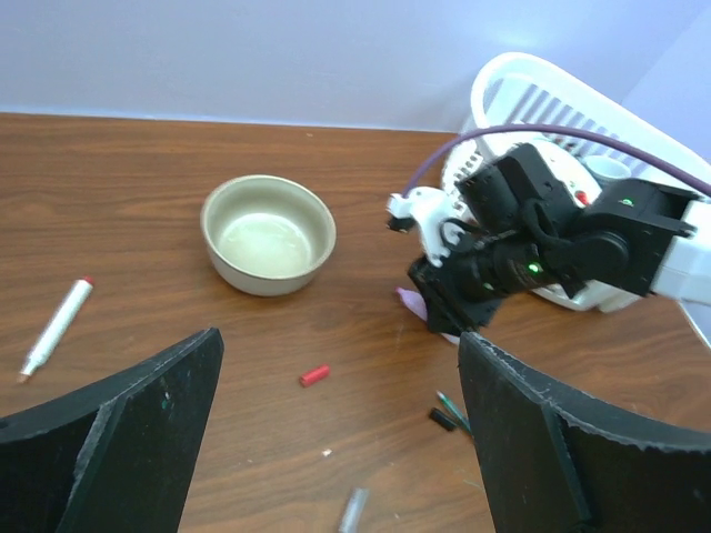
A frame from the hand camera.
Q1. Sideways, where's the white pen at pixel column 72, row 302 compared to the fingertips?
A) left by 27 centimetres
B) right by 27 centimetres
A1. A

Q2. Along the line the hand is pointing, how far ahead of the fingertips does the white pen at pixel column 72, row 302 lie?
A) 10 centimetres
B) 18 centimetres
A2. B

